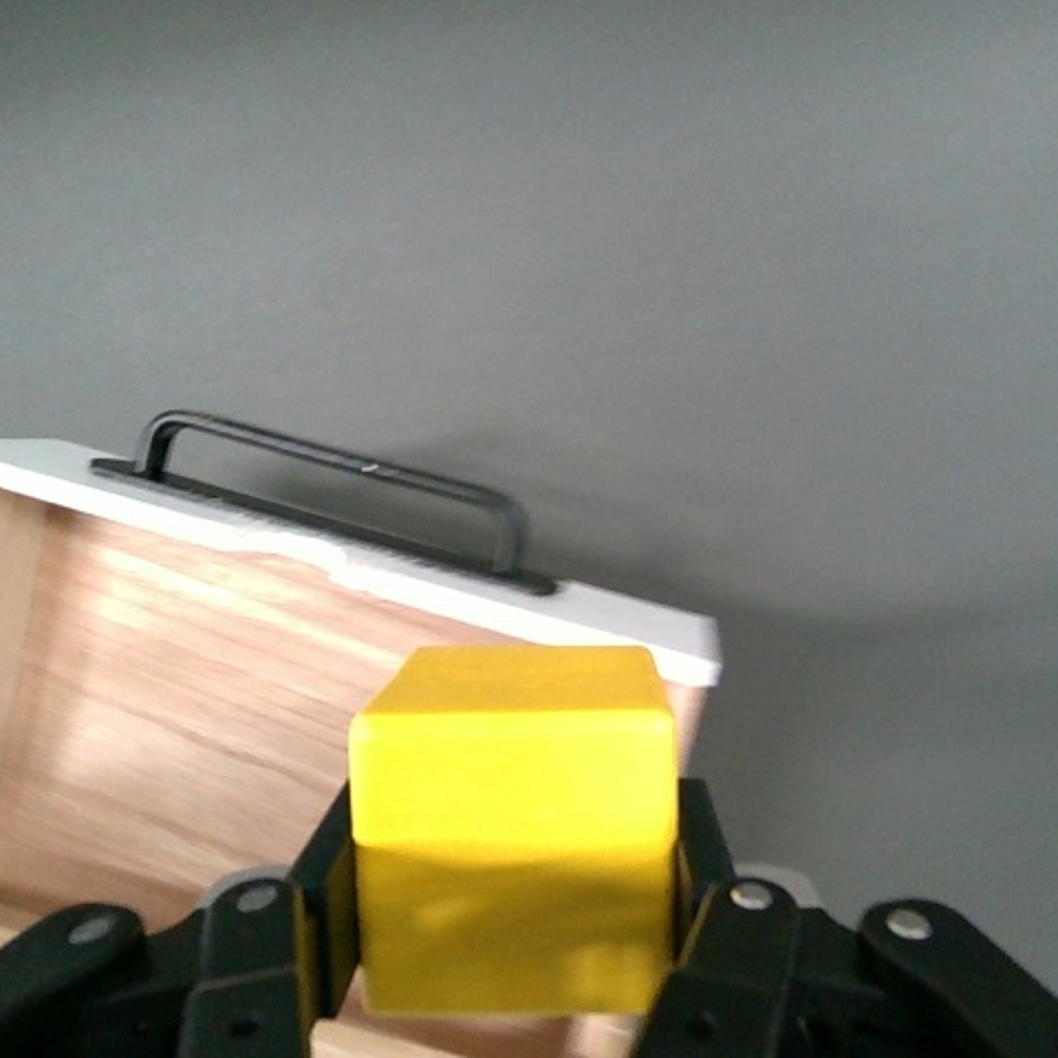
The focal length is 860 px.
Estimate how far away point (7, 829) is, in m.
0.419
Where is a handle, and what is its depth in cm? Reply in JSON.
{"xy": [153, 450], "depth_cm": 35.4}
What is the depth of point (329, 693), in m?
0.388
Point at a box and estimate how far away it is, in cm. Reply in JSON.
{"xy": [148, 660], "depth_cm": 39.8}
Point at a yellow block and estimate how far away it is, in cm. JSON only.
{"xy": [516, 772], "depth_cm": 12.8}
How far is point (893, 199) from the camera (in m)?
0.425
